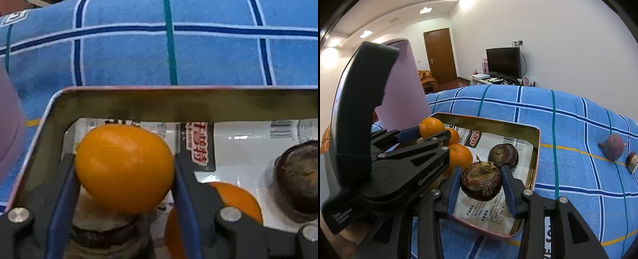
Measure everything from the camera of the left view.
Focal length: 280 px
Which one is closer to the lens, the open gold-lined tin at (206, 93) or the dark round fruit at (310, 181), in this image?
the dark round fruit
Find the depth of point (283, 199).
roughly 14.7 centimeters
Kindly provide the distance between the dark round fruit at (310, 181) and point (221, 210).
roughly 8.6 centimeters
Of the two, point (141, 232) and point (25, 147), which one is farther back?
point (25, 147)
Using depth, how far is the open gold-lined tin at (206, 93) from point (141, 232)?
roughly 8.9 centimeters
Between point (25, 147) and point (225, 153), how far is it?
roughly 14.1 centimeters
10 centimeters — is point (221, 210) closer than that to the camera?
yes
